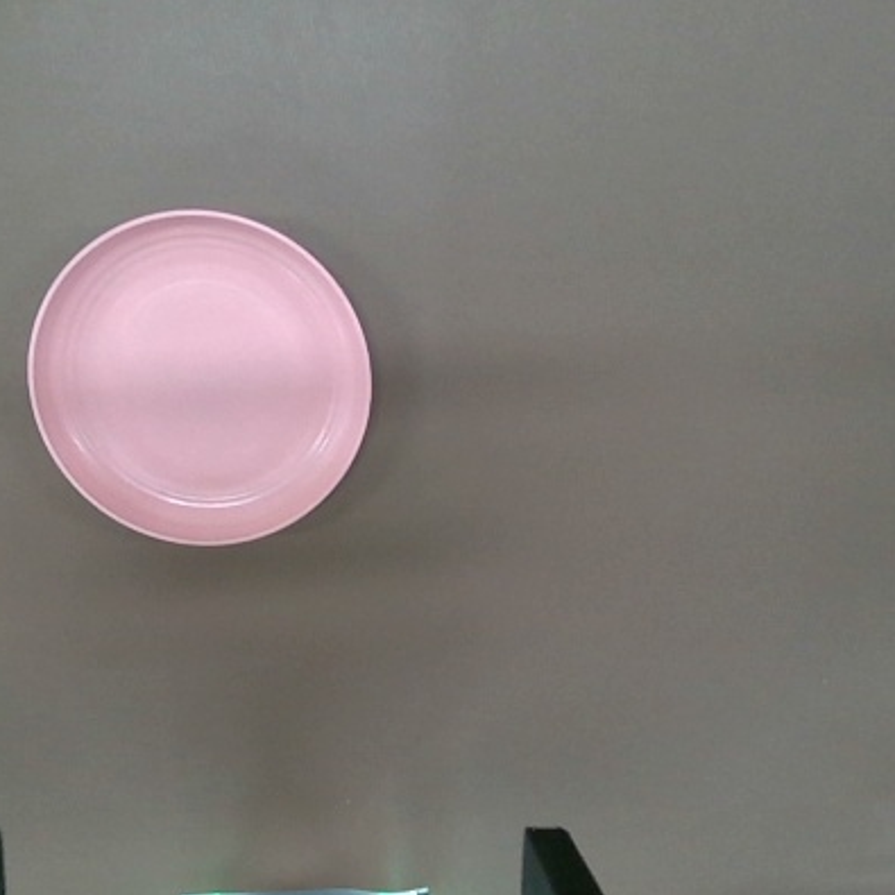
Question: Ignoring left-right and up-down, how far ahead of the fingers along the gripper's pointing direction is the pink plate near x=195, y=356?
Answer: Roughly 0.374 m.

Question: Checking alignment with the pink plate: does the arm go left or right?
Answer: Left, no doubt.

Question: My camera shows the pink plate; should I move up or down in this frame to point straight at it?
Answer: Camera frame says up.

